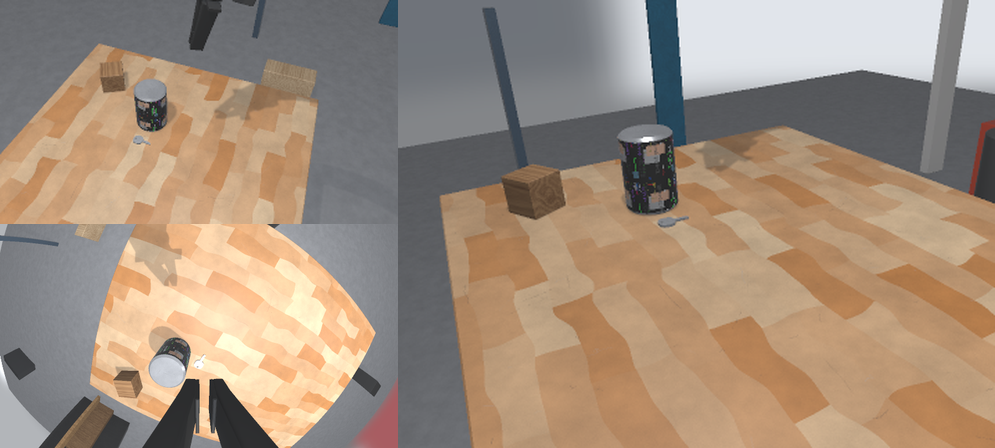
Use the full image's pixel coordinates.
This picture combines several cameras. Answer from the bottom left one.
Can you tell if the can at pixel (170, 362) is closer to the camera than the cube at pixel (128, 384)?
yes

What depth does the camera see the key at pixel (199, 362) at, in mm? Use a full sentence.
Along the camera's viewing axis, the key at pixel (199, 362) is 400 millimeters out.

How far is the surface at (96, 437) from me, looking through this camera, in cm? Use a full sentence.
The camera is separated from the surface at (96, 437) by 125.2 centimeters.

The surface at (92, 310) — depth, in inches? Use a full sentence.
The camera sees the surface at (92, 310) at a depth of 52.8 inches.

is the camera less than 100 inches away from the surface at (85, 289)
yes

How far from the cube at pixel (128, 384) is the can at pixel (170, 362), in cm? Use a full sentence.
The straight-line distance between the can at pixel (170, 362) and the cube at pixel (128, 384) is 17.2 centimeters.

